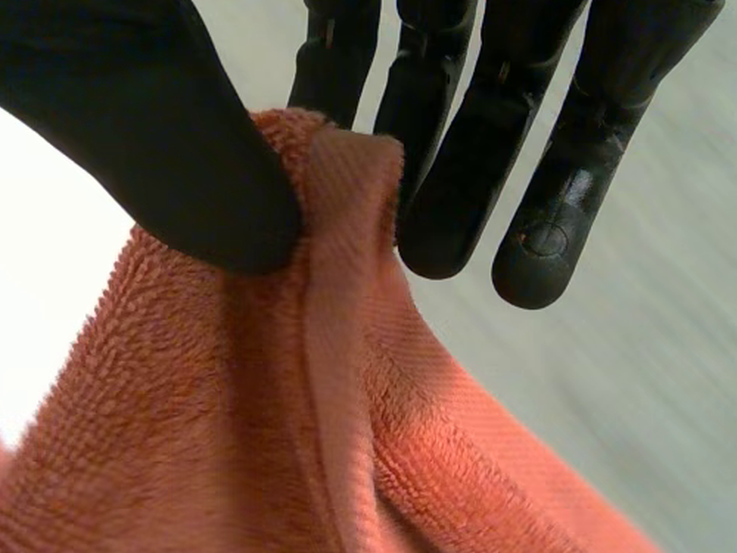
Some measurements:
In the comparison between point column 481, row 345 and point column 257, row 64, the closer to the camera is point column 481, row 345.
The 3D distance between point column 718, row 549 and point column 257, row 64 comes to 666 millimetres.
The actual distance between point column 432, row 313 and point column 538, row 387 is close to 124 millimetres.
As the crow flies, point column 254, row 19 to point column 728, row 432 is 639 millimetres.
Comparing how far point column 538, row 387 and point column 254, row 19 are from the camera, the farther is point column 254, row 19.
